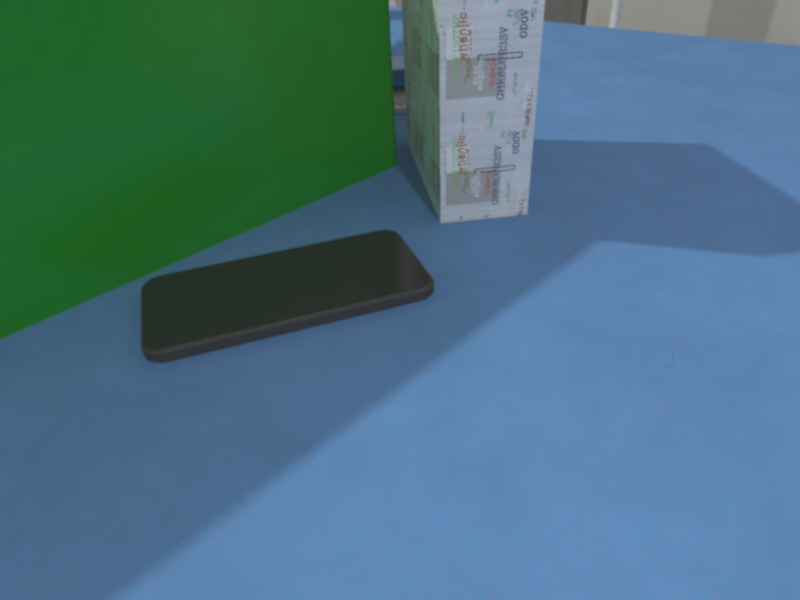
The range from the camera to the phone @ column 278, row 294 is 31 cm.
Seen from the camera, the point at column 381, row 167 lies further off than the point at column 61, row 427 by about 20 cm.
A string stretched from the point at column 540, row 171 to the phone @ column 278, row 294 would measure 23 cm.
